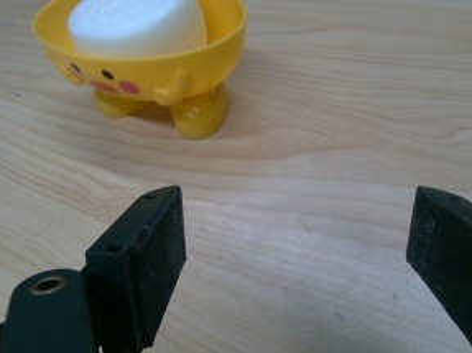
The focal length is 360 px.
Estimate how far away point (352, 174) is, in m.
0.173
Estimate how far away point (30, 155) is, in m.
0.216
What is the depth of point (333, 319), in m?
0.136
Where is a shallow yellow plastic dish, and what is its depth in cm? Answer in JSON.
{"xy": [176, 81], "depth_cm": 16.3}
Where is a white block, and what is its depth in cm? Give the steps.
Location: (119, 28)
Endpoints: (69, 28), (204, 28)
Size in the image = 204 − 69 = 135 px
Real size ≈ 6.3 cm
Depth = focal length × real size ÷ size in the image = 360 × 6.3 ÷ 135 = 16.8 cm
